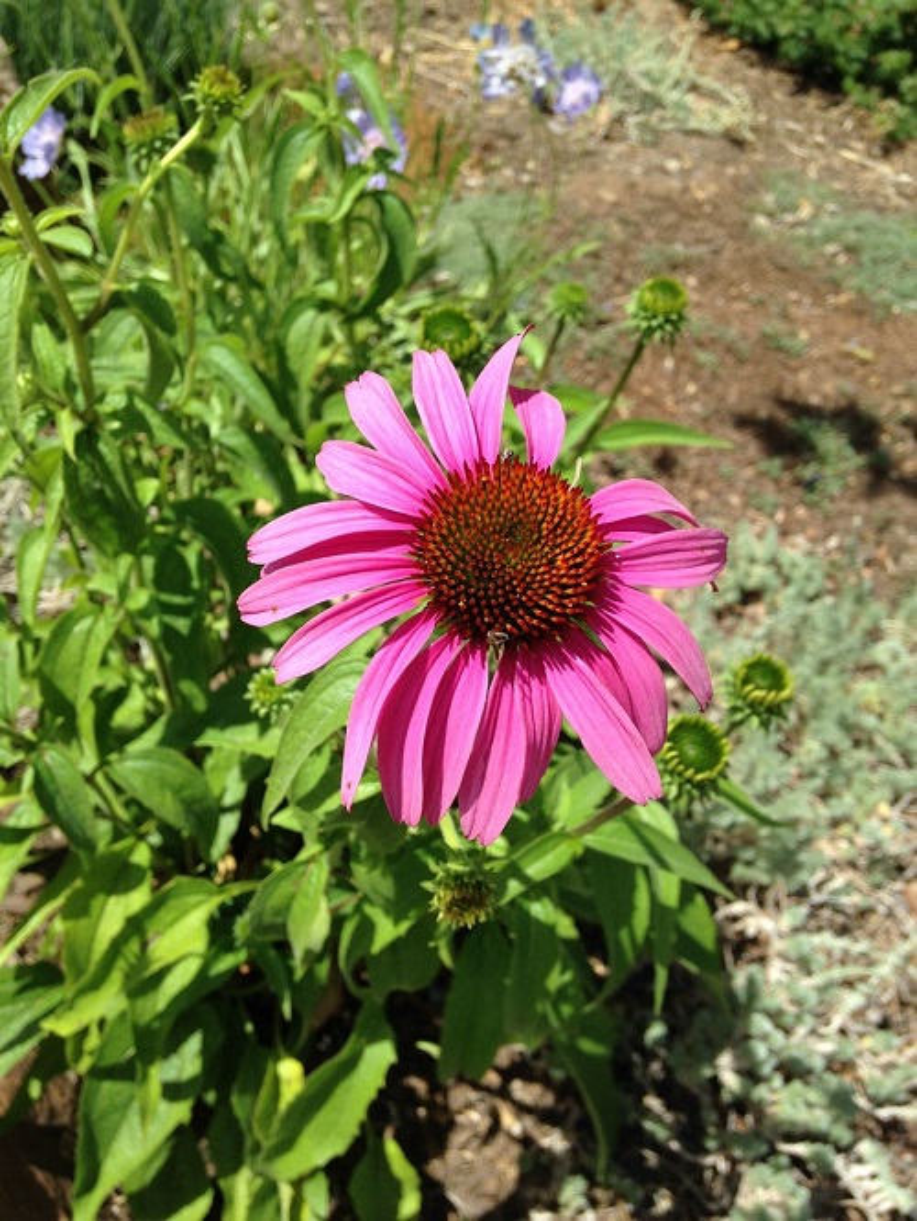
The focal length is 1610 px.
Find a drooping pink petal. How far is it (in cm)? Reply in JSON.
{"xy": [378, 695], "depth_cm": 29.6}
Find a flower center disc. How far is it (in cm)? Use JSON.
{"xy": [508, 552], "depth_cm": 31.3}
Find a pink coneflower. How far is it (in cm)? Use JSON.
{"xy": [485, 600], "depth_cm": 31.2}
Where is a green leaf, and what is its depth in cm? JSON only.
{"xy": [332, 1102], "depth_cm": 41.8}
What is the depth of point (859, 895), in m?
0.53
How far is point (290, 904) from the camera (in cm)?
36.9
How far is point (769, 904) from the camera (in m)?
0.52
